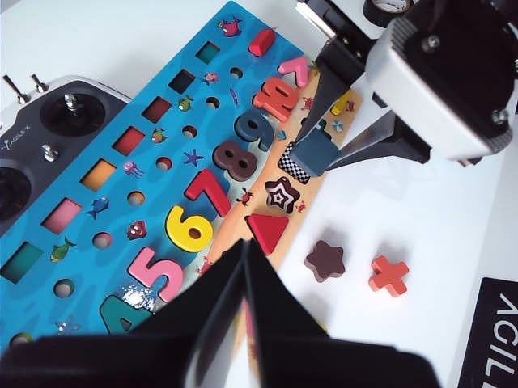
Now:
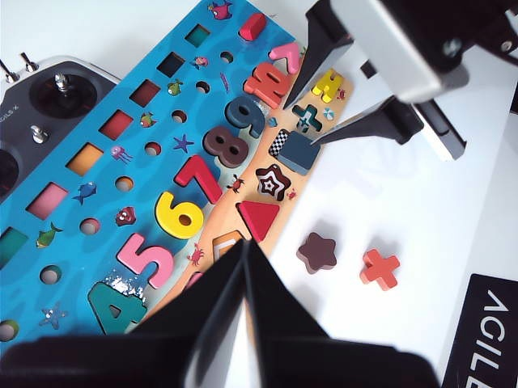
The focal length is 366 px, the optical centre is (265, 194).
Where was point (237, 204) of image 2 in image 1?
[246, 217]
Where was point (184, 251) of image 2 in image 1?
[194, 264]
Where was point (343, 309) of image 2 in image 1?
[353, 316]
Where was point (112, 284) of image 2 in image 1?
[123, 297]
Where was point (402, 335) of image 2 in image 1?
[413, 340]
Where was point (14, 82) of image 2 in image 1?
[26, 103]
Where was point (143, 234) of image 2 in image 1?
[154, 248]
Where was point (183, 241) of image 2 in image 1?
[193, 254]
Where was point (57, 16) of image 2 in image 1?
[65, 39]
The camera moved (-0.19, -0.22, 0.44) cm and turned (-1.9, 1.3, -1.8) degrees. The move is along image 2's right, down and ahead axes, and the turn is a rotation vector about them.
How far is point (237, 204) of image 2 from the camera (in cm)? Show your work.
Same point in image 1: (246, 217)
Lens distortion: small
Without the rotation = (246, 217) rotated by (1.9, -1.3, 1.8) degrees = (237, 204)
Parallax in x = 237 − 237 = 0 px, too small to triangulate
Depth by eye ≈ 30.8 cm
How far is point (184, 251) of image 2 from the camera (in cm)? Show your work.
Same point in image 1: (194, 264)
Lens distortion: small
Without the rotation = (194, 264) rotated by (1.9, -1.3, 1.8) degrees = (184, 249)
Parallax in y = 249 − 251 = -2 px, too small to triangulate
Depth by eye ≈ 27.8 cm
